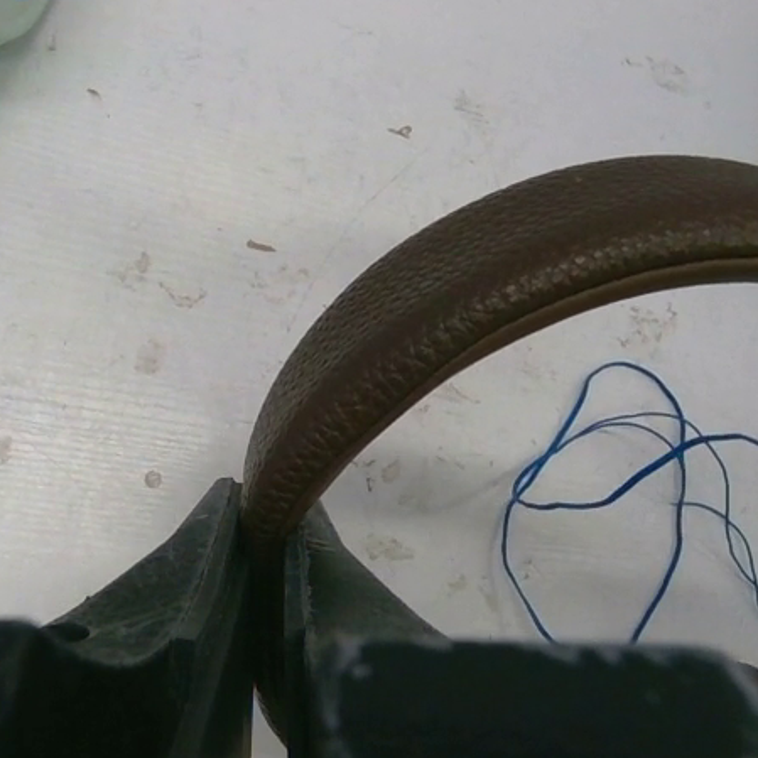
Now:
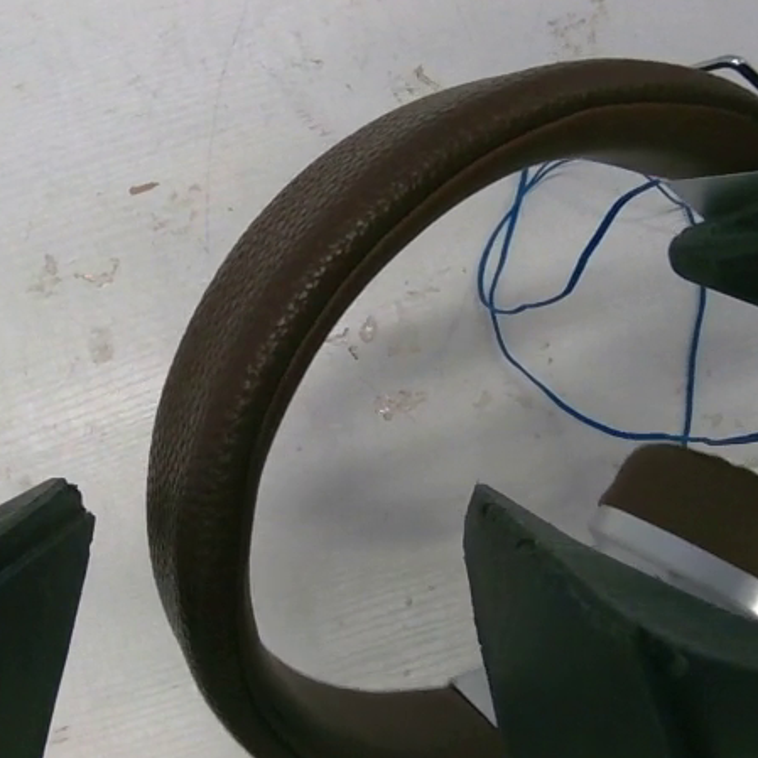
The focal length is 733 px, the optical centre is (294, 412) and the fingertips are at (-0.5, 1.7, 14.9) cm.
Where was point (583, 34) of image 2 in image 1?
[653, 331]
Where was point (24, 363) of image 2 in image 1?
[68, 334]
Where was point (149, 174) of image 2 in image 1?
[271, 239]
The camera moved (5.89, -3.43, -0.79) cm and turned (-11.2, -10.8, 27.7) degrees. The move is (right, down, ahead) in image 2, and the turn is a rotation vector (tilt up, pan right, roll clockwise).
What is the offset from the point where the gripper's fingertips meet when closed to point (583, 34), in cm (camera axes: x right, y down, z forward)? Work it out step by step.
Match in image 1: (653, 331)
Lens distortion: small
Without the rotation = (653, 331) rotated by (11.2, 10.8, -27.7) degrees = (736, -62)
Shift in x = 736 - 583 = 153 px
Pixels from centre = 736 - 294 = 442 px
Depth = (focal length * move right - pixels from centre * move ahead) / shift = (733 * 5.89 - 442 * (-0.79)) / 153 = (4317.37 - (-349.18)) / 153 = 4666.55 / 153 = 30.5 cm
Right of the camera ~ 12.2 cm
Down from the camera ~ -15.9 cm
From the fingertips = (right, down, depth) - fingertips = (12.2, -15.9, 30.5) - (-0.5, 1.7, 14.9) = (12.7, -17.6, 15.6) cm
Between the fingers? no
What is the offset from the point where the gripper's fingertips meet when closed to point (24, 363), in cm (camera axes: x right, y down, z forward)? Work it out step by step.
Match in image 1: (68, 334)
Lens distortion: small
Without the rotation = (68, 334) rotated by (11.2, 10.8, -27.7) degrees = (160, 278)
Shift in x = 160 - 24 = 136 px
Pixels from centre = 160 - 294 = -134 px
Depth = (focal length * move right - pixels from centre * move ahead) / shift = (733 * 5.89 - (-134) * (-0.79)) / 136 = (4317.37 - 105.86) / 136 = 4211.51 / 136 = 31.0 cm
Right of the camera = (x - centre x) * depth / focal length = (24 - 294) * 31.0 / 733 = -11.4 cm
Down from the camera = (y - centre y) * depth / focal length = (363 - 412) * 31.0 / 733 = -2.1 cm
From the fingertips = (right, down, depth) - fingertips = (-11.4, -2.1, 31.0) - (-0.5, 1.7, 14.9) = (-10.9, -3.8, 16.1) cm
Between the fingers? no
